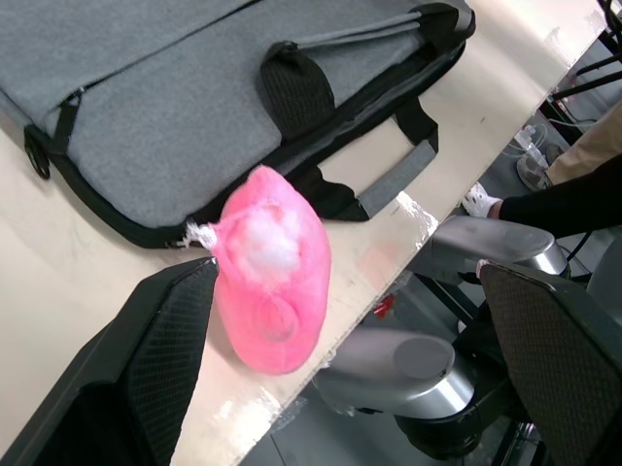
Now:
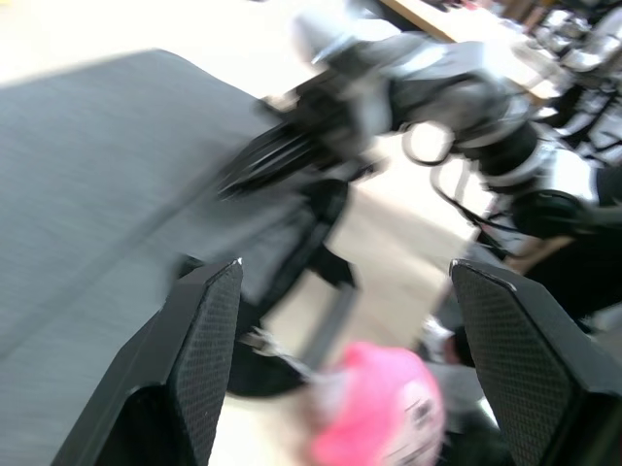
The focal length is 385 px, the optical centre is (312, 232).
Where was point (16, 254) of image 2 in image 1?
[125, 34]
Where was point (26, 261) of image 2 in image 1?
[135, 41]
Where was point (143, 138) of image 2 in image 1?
out of view
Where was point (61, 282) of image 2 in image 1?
[168, 62]
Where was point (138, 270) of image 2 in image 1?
[234, 60]
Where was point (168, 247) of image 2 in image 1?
[259, 42]
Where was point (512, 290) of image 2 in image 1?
on the gripper
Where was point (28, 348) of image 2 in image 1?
[150, 113]
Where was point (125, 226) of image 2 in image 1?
[218, 19]
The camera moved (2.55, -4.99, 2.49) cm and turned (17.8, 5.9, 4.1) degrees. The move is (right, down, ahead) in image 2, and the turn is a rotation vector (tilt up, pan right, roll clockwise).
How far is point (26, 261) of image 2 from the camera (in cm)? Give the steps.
In image 1: (135, 41)
Lens distortion: small
Corrected for the turn = (135, 41) rotated by (-17.8, -5.9, -4.1) degrees = (95, 181)
Parallax in y = 181 - 261 = -80 px
Pixels from centre = 181 - 232 = -51 px
Depth = (focal length * move down - pixels from centre * move ahead) / parallax = (385 * (-4.99) - (-51) * 2.49) / (-80) = (-1921.15 - (-126.99)) / (-80) = -1794.16 / (-80) = 22.4 cm
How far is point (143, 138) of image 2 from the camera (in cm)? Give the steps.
In image 1: out of view, so can't triangulate
Estimated depth ≈ 31.4 cm
